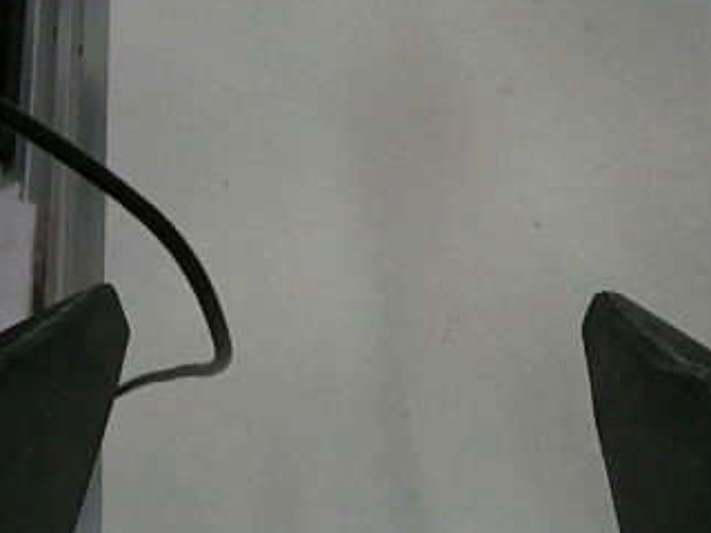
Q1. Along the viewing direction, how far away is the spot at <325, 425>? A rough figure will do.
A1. 34 cm

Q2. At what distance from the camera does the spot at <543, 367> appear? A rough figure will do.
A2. 32 cm

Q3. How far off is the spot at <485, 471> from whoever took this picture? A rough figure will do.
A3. 31 cm

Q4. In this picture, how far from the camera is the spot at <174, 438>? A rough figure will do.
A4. 37 cm

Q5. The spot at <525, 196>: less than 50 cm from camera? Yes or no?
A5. yes

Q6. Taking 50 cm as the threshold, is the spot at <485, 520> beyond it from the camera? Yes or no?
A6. no

